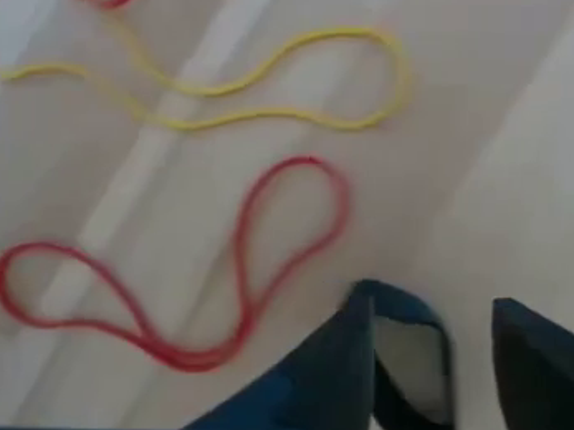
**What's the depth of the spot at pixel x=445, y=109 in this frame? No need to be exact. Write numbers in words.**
Sixteen centimetres.

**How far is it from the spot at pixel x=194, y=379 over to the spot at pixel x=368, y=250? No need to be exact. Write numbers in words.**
Seven centimetres.

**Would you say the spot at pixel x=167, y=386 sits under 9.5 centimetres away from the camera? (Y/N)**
N.

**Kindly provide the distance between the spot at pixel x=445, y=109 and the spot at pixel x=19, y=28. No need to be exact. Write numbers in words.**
Fourteen centimetres.

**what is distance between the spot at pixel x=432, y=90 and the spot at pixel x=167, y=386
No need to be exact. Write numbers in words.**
Thirteen centimetres.

